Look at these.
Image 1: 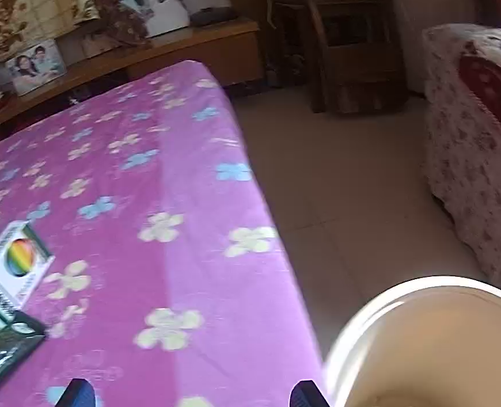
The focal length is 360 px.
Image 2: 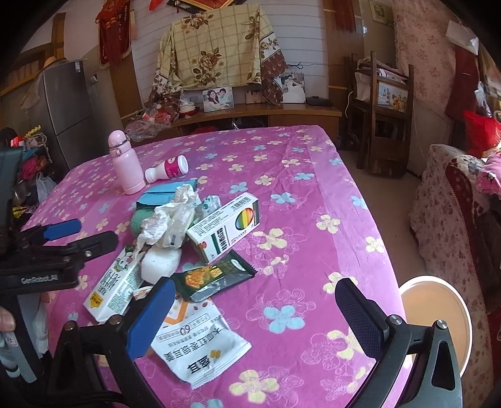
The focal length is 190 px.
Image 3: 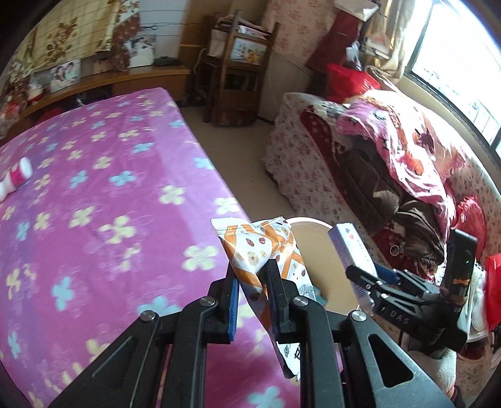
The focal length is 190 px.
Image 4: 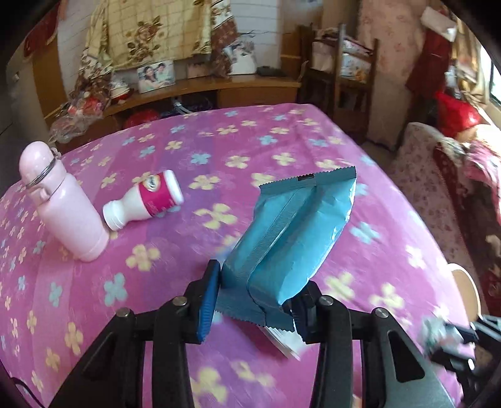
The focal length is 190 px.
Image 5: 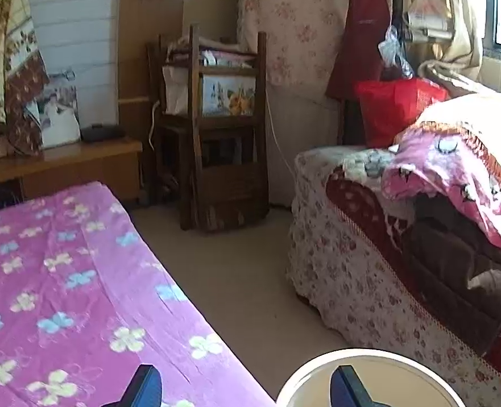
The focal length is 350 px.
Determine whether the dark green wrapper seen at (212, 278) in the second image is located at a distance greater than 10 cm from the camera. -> yes
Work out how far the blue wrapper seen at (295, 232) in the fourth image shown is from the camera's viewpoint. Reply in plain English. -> The blue wrapper seen at (295, 232) in the fourth image shown lies at roughly 9 cm from the camera.
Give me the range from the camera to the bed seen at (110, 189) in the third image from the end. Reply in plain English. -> The z-distance from the camera to the bed seen at (110, 189) in the third image from the end is 24 cm.
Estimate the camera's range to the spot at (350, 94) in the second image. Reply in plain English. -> The spot at (350, 94) in the second image sits 118 cm from the camera.
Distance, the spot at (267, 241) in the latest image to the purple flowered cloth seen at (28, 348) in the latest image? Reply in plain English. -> Between the spot at (267, 241) in the latest image and the purple flowered cloth seen at (28, 348) in the latest image, the distance is 125 cm.
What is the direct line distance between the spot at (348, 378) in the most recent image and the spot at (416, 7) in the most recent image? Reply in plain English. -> Measured in 3D, the distance from the spot at (348, 378) in the most recent image to the spot at (416, 7) in the most recent image is 164 cm.
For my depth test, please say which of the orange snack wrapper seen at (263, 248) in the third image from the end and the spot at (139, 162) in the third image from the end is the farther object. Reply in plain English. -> Between the orange snack wrapper seen at (263, 248) in the third image from the end and the spot at (139, 162) in the third image from the end, the greater distance from the camera belongs to the spot at (139, 162) in the third image from the end.
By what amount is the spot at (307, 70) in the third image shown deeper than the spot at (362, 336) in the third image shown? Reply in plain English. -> Measured from the camera, the spot at (307, 70) in the third image shown sits behind the spot at (362, 336) in the third image shown by 112 cm.
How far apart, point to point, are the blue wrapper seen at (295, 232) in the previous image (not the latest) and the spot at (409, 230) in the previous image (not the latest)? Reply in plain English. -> The Euclidean distance from the blue wrapper seen at (295, 232) in the previous image (not the latest) to the spot at (409, 230) in the previous image (not the latest) measures 27 cm.
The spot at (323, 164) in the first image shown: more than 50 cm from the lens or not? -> yes
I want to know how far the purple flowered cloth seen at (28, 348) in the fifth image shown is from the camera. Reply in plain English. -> From the lens, the purple flowered cloth seen at (28, 348) in the fifth image shown is about 29 cm away.
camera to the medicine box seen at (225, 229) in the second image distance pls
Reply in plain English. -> The medicine box seen at (225, 229) in the second image appears at a camera distance of 24 cm.
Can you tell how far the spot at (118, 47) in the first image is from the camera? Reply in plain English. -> Seen from the camera, the spot at (118, 47) in the first image lies at a depth of 147 cm.
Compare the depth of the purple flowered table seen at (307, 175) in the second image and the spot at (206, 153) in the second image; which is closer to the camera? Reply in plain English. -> Of the purple flowered table seen at (307, 175) in the second image and the spot at (206, 153) in the second image, the one in front from the camera's view is the purple flowered table seen at (307, 175) in the second image.
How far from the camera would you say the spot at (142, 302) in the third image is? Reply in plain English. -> From the look of it, the spot at (142, 302) in the third image is 16 cm from the camera.
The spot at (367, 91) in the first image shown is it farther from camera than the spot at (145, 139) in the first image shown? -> yes
